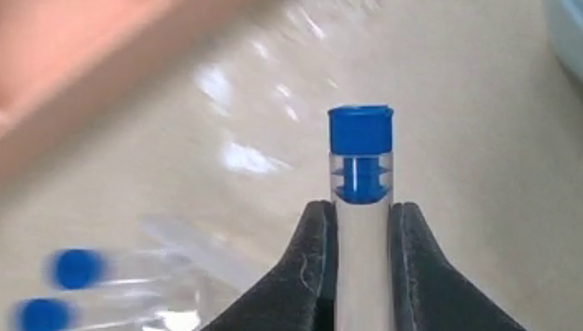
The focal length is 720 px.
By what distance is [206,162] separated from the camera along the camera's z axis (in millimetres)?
313

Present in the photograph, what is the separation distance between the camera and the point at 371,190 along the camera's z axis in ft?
0.453

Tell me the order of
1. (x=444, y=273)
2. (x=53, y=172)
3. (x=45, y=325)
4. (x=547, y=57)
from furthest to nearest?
(x=53, y=172), (x=547, y=57), (x=45, y=325), (x=444, y=273)

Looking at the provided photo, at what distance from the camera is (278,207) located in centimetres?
30.4

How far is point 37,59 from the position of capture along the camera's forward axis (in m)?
0.306

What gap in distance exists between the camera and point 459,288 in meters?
0.095

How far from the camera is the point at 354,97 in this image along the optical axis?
0.988 feet

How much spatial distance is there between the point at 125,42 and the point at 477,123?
14.2cm

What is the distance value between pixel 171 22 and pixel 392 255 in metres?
0.204

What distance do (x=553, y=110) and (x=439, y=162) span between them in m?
0.051

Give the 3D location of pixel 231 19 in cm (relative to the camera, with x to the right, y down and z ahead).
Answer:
(-2.5, -6.4, 31.7)

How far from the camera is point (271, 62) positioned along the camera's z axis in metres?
0.311

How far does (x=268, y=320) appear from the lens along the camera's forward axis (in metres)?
0.087

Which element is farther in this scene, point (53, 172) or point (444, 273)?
point (53, 172)

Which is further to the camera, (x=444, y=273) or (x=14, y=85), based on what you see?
(x=14, y=85)

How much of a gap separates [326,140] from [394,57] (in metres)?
0.045

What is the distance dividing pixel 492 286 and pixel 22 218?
20.4cm

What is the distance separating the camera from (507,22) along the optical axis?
0.948ft

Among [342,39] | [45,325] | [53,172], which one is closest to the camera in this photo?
[45,325]

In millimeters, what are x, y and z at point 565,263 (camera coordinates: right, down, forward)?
(108, 39, 276)

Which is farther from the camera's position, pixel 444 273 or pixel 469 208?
pixel 469 208

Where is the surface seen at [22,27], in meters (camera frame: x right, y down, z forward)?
(-0.110, -0.057, 0.309)
